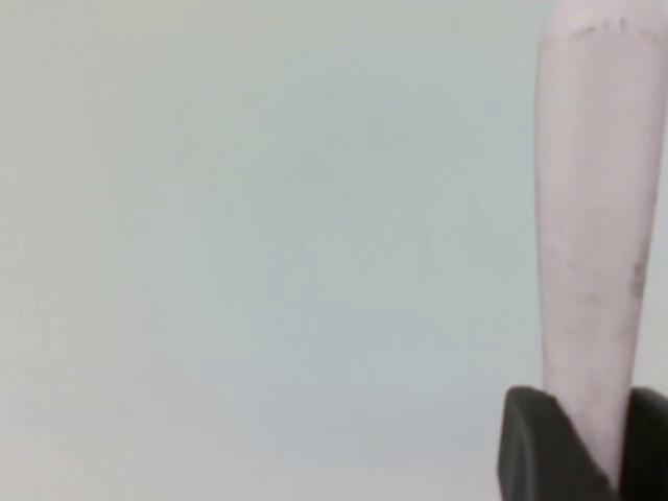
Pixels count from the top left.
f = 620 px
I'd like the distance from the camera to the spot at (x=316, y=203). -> ~12.4in
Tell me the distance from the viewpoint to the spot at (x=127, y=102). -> ~13.0in
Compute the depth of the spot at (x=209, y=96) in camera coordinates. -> ~12.6in
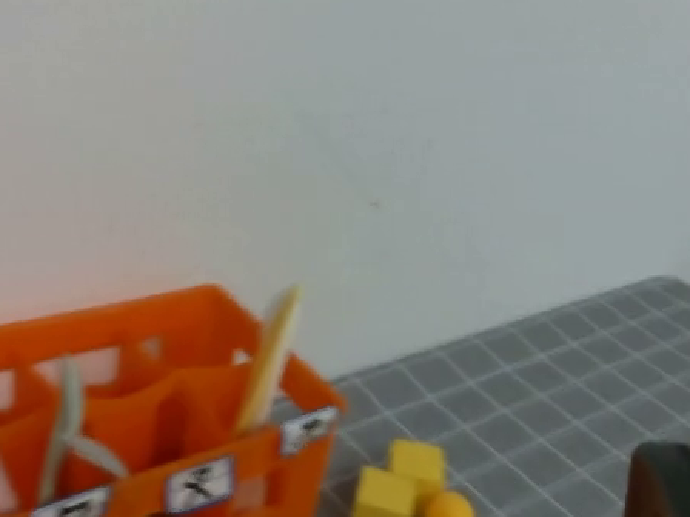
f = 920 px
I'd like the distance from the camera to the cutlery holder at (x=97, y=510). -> ~16.7in
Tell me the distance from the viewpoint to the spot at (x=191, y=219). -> ~22.3in
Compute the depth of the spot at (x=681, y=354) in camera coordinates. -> ~34.0in
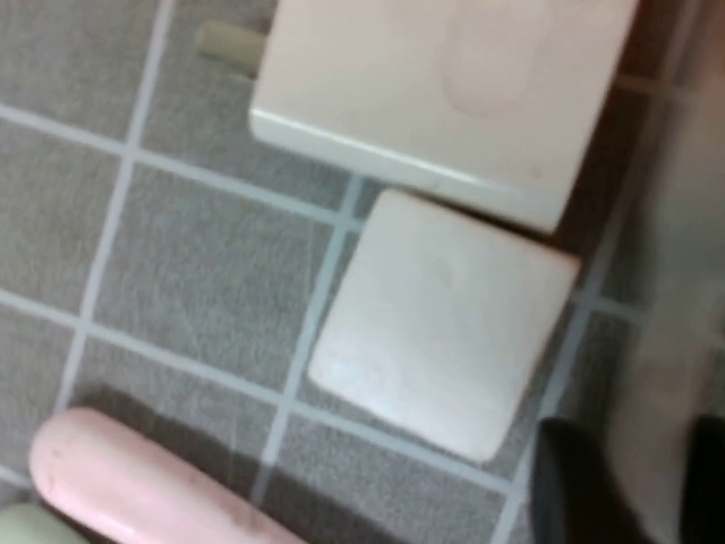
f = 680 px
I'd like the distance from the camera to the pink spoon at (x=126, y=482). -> ~5.6in
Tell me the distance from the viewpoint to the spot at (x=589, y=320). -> ~5.3in
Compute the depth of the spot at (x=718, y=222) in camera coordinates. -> ~5.1in
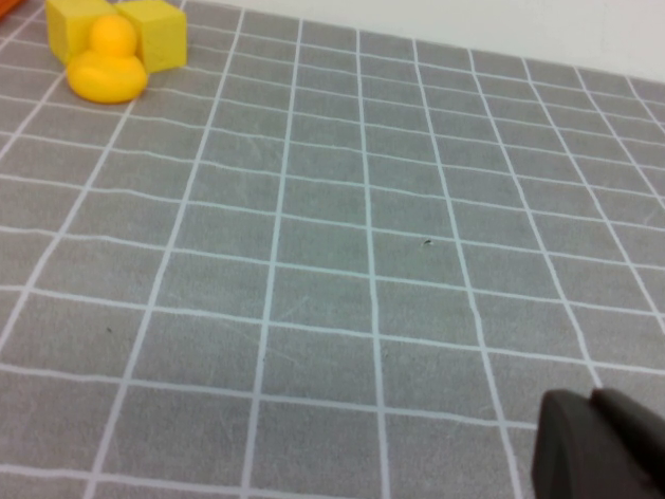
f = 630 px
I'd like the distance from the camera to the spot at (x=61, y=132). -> ~14.5in
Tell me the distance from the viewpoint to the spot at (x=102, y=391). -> ~9.3in
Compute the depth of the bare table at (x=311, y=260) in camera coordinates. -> ~12.5in
